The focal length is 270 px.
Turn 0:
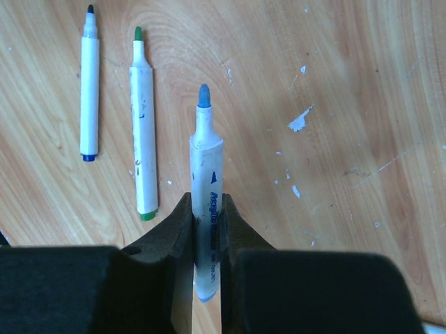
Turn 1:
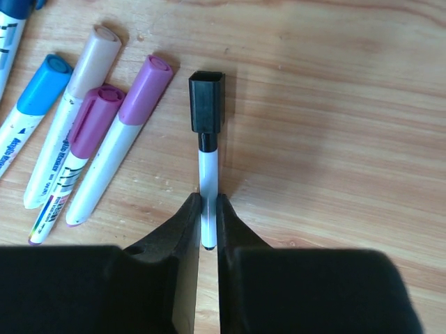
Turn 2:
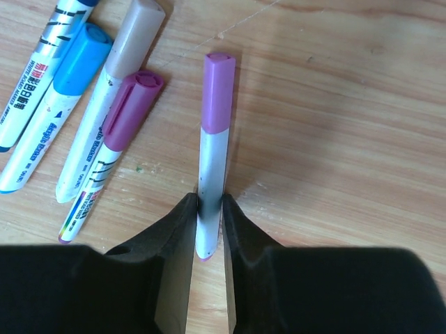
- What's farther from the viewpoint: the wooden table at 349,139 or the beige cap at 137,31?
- the wooden table
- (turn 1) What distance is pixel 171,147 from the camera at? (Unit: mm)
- 137 millimeters
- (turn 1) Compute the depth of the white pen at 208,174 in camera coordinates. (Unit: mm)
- 132 millimeters
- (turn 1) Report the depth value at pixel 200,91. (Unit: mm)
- 105 millimeters
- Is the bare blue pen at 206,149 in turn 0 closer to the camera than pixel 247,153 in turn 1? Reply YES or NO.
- YES
